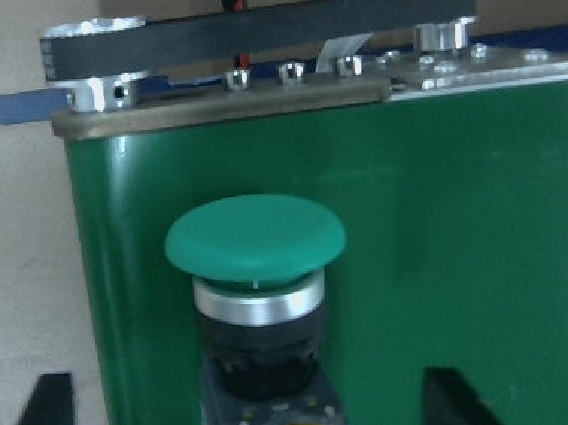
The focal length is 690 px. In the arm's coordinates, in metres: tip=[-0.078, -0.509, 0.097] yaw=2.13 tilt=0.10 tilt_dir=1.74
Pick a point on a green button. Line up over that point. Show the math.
Green button: pixel (261, 236)
Going straight down, the gripper lands at: (243, 395)
Gap right in the picture: about 0.005 m
Gap up in the picture: about 0.037 m
Picture right, in the arm's axes = (cos(yaw), sin(yaw)) = (cos(2.13), sin(2.13)) = (-0.531, 0.848)
Picture up, in the arm's axes = (-sin(yaw), cos(yaw)) = (-0.848, -0.531)
Move = gap right * picture right + gap up * picture up = 0.005 * (-0.531, 0.848) + 0.037 * (-0.848, -0.531) = (-0.034, -0.015) m
Goal = tip + move = (-0.078, -0.509) + (-0.034, -0.015) = (-0.112, -0.524) m
Length of the move = sqrt((-0.034)^2 + (-0.015)^2) = 0.037 m
Already lined up (within 0.02 m)? 0.037 >= 0.02, so no
